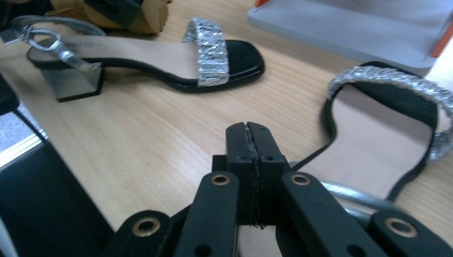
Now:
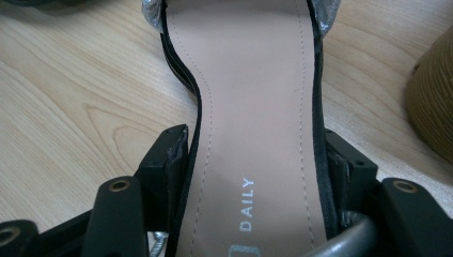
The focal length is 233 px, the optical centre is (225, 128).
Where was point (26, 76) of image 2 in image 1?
[173, 124]
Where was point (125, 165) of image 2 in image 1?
hidden
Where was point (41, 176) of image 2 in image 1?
[188, 201]
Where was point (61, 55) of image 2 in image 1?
[203, 114]
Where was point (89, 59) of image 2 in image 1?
[226, 120]
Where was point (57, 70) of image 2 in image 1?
[199, 123]
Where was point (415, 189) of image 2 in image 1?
on the gripper
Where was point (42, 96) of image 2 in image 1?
[187, 140]
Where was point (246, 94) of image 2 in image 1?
[381, 155]
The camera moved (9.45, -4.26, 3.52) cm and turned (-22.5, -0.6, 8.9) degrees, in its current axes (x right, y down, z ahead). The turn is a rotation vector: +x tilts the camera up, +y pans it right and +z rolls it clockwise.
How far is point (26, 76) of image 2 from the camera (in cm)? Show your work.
Same point in image 1: (173, 124)
Lens distortion: small
With the camera's turn undone = (173, 124) rotated by (22.5, 0.6, -8.9) degrees = (164, 36)
Parallax in x = 164 - 26 = 138 px
Pixels from centre = 164 - 225 = -61 px
Depth = (focal length * move right - pixels from centre * move ahead) / parallax = (233 * 9.45 - (-61) * 3.52) / 138 = (2201.85 - (-214.72)) / 138 = 2416.57 / 138 = 17.5 cm
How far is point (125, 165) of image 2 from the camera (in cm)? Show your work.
Same point in image 1: hidden, so can't triangulate
Depth: about 13.9 cm
